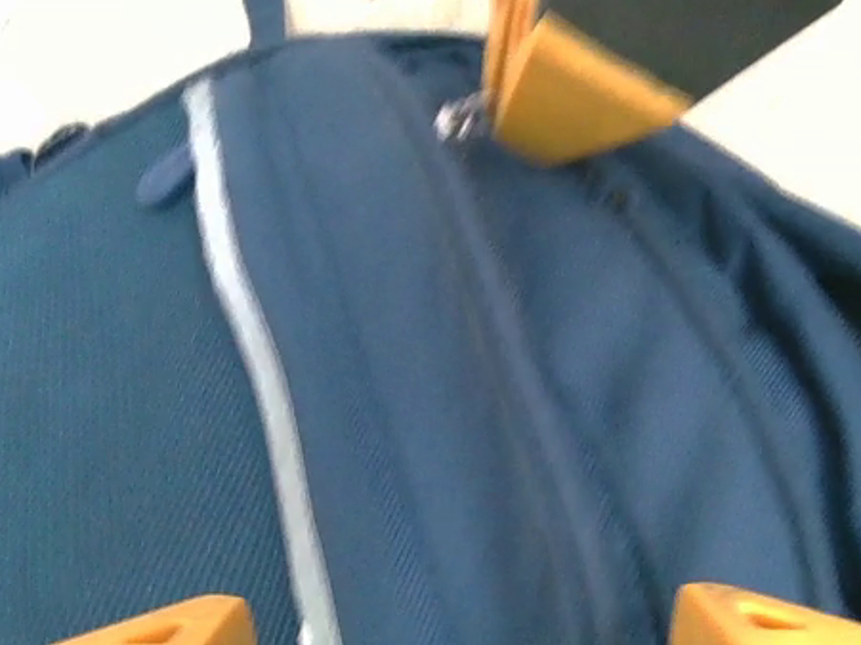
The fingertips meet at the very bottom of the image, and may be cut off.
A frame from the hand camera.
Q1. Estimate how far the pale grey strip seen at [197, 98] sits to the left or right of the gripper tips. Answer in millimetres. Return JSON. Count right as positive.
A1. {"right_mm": -75}

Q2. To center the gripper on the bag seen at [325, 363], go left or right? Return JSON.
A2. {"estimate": "left"}

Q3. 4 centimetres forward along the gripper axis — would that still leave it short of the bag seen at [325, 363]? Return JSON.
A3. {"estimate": true}

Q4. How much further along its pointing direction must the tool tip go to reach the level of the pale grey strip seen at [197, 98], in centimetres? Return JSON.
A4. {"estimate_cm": 15.6}

